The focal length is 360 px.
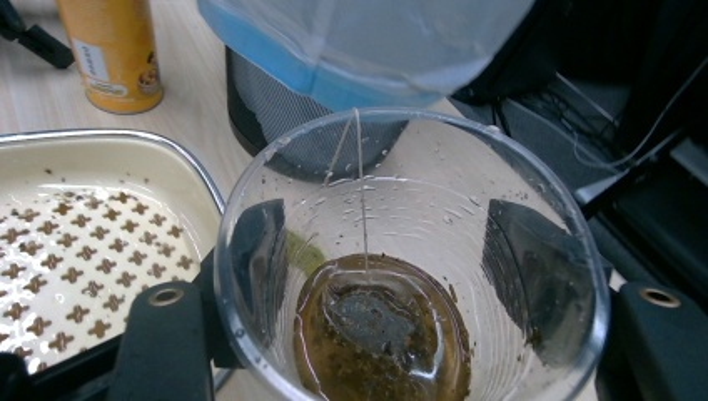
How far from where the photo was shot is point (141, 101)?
0.35 metres

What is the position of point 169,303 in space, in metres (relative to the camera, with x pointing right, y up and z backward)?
(-0.034, -0.019, -0.066)

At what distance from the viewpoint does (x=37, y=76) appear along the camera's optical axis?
0.35 m

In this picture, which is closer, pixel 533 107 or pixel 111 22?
pixel 111 22

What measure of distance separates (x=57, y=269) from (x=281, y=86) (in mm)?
198

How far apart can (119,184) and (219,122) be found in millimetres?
207

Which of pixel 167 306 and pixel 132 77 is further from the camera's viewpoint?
pixel 132 77

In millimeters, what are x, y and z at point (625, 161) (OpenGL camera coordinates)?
(1381, 204, -1818)

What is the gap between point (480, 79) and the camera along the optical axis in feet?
5.71

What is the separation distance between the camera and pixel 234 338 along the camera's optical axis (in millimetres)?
67

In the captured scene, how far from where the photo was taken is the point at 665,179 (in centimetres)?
104.0

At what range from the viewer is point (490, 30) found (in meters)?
0.27

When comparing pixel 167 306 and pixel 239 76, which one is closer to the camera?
pixel 167 306

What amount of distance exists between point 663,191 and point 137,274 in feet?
4.19

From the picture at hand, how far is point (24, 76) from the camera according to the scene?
345 mm

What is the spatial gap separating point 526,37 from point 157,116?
5.288 ft

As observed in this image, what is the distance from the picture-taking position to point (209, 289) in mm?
75

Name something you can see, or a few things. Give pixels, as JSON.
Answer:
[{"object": "clear plastic cup", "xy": [408, 258]}, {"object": "spent tea bag", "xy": [373, 321]}, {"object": "string", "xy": [359, 182]}]
